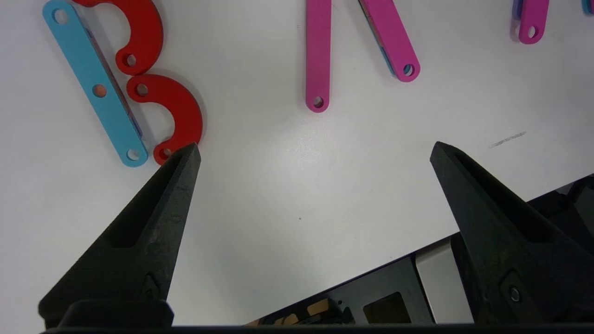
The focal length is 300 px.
Measured from the camera, the farther of point (340, 123) and point (494, 188) is point (340, 123).
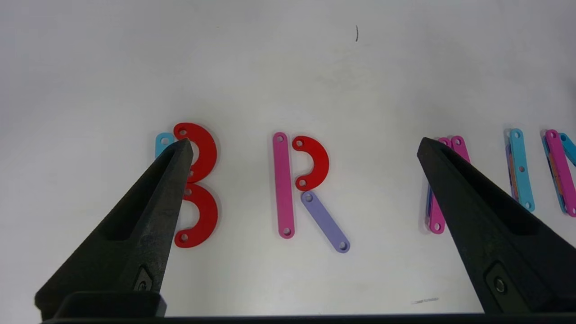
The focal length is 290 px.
Measured from the camera, the farther of point (194, 287) and point (546, 100) is point (546, 100).
